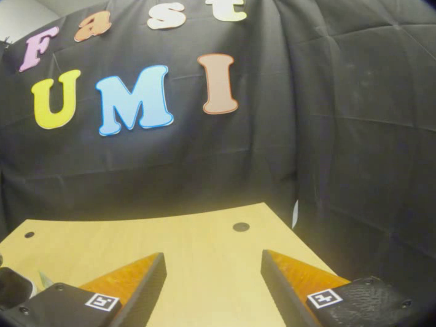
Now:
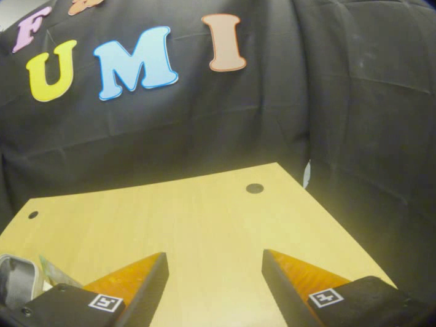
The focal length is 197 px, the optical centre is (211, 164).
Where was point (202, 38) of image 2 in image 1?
[197, 79]
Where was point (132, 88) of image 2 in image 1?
[130, 126]
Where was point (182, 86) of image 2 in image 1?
[177, 128]
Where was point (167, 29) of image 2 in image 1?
[166, 68]
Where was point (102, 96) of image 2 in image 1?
[102, 132]
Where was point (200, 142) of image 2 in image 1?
[192, 181]
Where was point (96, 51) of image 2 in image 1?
[98, 84]
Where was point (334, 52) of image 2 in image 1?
[322, 92]
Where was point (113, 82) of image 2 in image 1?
[112, 119]
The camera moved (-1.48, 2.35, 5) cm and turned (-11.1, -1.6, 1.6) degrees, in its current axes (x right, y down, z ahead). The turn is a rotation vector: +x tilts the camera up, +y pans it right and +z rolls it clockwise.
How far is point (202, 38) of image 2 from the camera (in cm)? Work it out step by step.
Same point in image 1: (197, 79)
Lens distortion: too large to triangulate
Depth ≈ 69.3 cm
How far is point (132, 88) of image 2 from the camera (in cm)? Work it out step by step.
Same point in image 1: (130, 126)
Lens distortion: too large to triangulate
Depth ≈ 70.8 cm
